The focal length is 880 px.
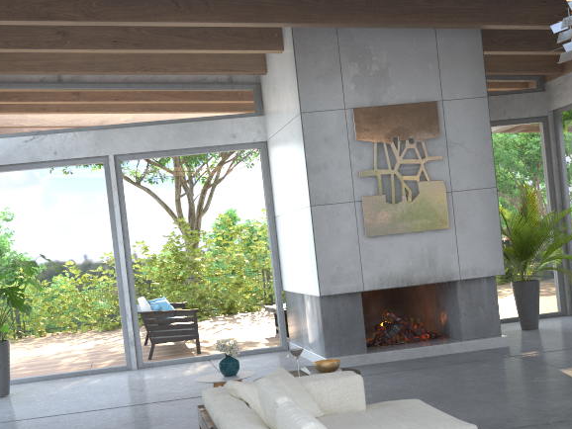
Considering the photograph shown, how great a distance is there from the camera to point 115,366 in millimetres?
10770

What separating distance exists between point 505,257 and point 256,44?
13.4 ft

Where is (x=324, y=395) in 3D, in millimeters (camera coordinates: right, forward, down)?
(228, 5199, 1085)

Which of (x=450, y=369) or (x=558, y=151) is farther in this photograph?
(x=558, y=151)

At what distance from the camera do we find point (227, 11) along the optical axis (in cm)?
847

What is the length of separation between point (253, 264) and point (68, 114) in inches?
117

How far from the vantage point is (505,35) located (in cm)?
1015

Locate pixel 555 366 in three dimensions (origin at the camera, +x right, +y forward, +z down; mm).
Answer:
(2408, 7888, 1361)

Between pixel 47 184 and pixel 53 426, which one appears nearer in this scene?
pixel 53 426

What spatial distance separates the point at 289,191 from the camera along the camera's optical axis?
1013cm

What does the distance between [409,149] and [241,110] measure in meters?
2.73

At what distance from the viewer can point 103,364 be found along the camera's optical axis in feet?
35.3

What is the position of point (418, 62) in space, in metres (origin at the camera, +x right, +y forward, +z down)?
(1.38, 9.44, -1.59)

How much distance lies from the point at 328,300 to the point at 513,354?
1.94m

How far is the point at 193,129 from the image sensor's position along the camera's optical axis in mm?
11061

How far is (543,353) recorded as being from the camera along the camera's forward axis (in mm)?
8721

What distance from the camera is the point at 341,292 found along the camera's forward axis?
9149 millimetres

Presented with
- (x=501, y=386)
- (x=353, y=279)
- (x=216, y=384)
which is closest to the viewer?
(x=216, y=384)

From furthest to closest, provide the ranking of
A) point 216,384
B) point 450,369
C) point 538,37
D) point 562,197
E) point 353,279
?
1. point 562,197
2. point 538,37
3. point 353,279
4. point 450,369
5. point 216,384

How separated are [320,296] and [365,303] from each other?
7.71 feet

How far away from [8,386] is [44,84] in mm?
3731

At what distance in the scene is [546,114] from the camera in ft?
39.2

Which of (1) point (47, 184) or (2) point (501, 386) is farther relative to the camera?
(1) point (47, 184)
